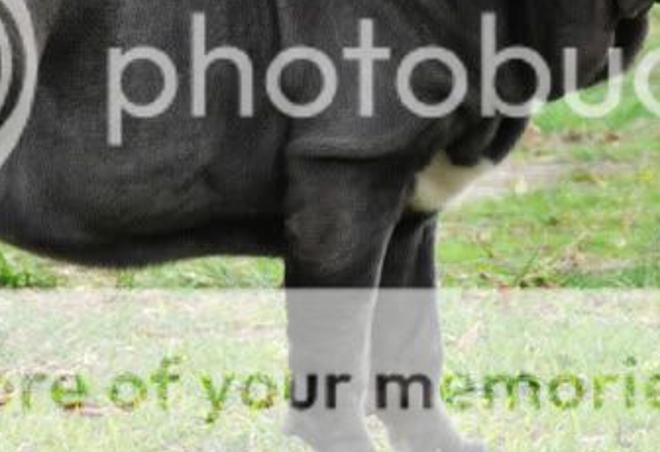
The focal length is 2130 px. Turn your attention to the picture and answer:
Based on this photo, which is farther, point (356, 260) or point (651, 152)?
point (651, 152)

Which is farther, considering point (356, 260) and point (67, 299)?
point (67, 299)

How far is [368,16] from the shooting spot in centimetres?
453

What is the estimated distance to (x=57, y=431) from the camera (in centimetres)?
522

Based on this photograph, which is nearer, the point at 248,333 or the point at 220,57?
the point at 220,57

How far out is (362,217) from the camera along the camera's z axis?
449cm

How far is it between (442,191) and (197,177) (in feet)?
1.86

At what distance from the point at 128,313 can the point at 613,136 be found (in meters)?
2.84

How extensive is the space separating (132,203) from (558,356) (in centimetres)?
173

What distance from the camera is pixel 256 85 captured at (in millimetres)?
4537

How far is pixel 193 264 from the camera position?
6774mm

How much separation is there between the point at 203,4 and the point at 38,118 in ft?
1.46

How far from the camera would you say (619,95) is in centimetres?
892

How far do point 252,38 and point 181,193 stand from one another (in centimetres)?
37

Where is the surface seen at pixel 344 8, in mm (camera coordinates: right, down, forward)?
(32, -465, 4553)

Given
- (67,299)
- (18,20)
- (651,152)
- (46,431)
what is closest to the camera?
(18,20)

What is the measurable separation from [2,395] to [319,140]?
1499mm

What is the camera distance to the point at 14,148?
4358 millimetres

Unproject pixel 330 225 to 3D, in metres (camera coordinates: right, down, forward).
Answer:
(0.00, 0.00, 4.47)

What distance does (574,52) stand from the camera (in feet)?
15.2

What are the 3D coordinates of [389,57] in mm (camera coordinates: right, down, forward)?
(127, -355, 4500)

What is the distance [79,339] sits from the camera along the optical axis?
603cm

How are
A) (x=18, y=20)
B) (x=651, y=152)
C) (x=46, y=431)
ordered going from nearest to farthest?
(x=18, y=20) → (x=46, y=431) → (x=651, y=152)
